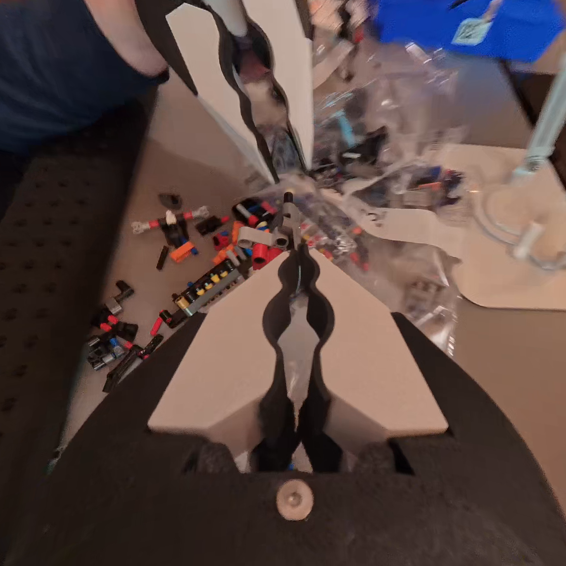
Measured from the camera, the closer of the black perforated mat at (7, 274) and the small grey lego assembly at (285, 223) is the small grey lego assembly.
The spot at pixel (214, 128) sits 39.6 centimetres from the camera.
The distance separating the spot at pixel (340, 190) and the small grey lego assembly at (285, 223) is roughly 17.9 centimetres.
Checking the spot at pixel (216, 99) against the spot at pixel (421, 517), the one with less depth is the spot at pixel (421, 517).
Of the spot at pixel (510, 126) and the spot at pixel (556, 342), the one with the larger depth is the spot at pixel (510, 126).
Measured point to point, the spot at pixel (421, 517) and the black perforated mat at (7, 274) are 33.6 centimetres apart.
In this image, the depth of the spot at pixel (340, 190) is roughly 31.2 centimetres.
Measured from the camera, the spot at pixel (200, 232) is 31.2 centimetres away.
